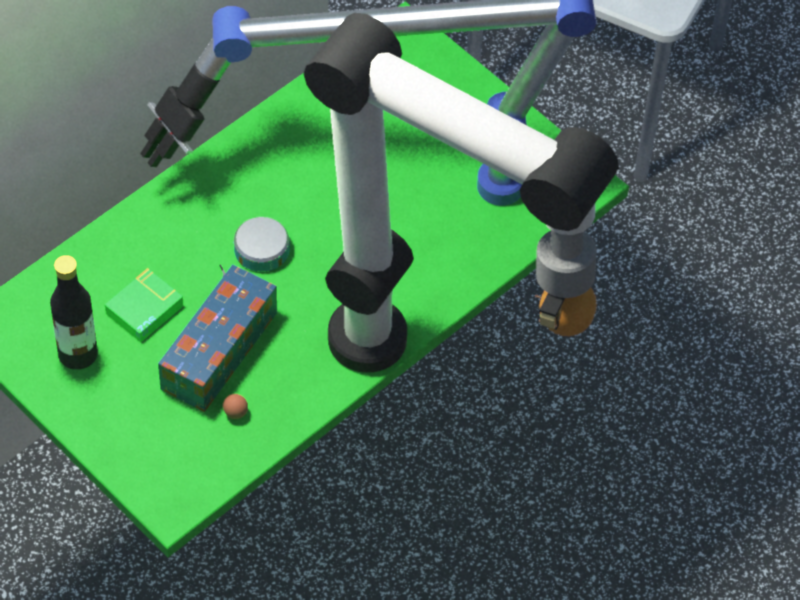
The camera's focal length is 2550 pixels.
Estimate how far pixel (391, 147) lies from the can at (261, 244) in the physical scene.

Looks like 0.30 meters.

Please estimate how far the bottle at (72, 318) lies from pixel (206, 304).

Somewhere around 0.21 meters.

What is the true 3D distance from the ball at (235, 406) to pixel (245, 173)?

That's roughly 0.45 meters.

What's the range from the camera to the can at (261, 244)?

About 3.87 meters.

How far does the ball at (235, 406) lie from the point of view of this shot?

The depth is 3.71 meters.

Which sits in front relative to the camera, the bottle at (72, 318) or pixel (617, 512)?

Looks like the bottle at (72, 318).

